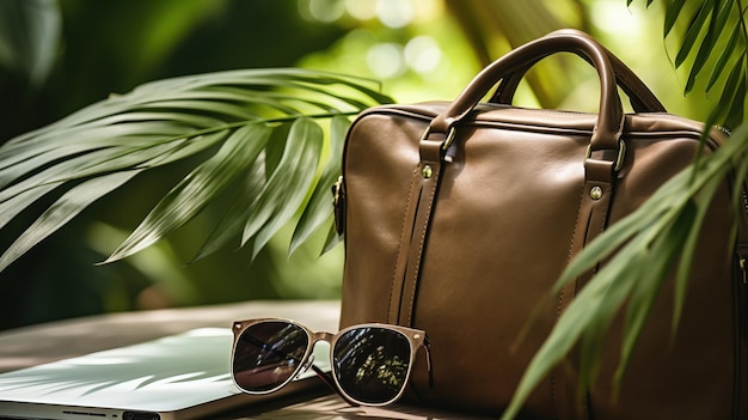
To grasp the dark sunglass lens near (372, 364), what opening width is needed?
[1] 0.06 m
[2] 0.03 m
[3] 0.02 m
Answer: 1
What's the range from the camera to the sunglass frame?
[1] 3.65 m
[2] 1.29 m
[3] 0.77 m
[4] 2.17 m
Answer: 2
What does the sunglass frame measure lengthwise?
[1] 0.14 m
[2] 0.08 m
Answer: 1
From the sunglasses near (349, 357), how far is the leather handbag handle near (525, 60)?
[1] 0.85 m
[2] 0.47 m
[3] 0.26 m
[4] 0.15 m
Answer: 3
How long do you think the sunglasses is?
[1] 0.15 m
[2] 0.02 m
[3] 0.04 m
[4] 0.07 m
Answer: 1
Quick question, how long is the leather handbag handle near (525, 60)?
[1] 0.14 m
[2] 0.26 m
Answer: 1
